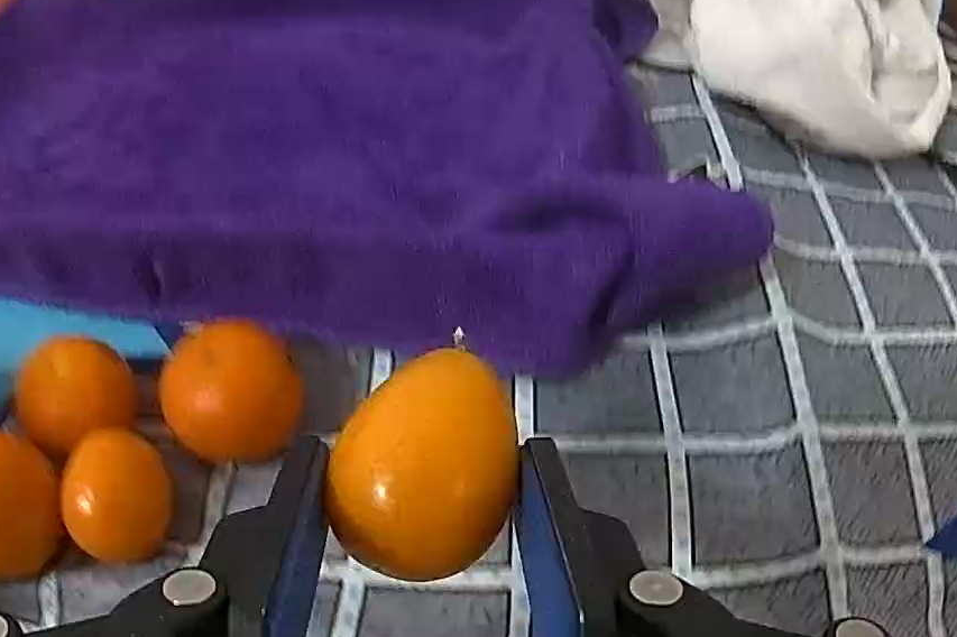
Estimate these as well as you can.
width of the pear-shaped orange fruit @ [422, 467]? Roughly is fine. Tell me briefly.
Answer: Best guess: 3 cm.
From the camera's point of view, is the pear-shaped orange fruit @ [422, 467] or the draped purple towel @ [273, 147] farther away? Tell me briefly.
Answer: Probably the draped purple towel.
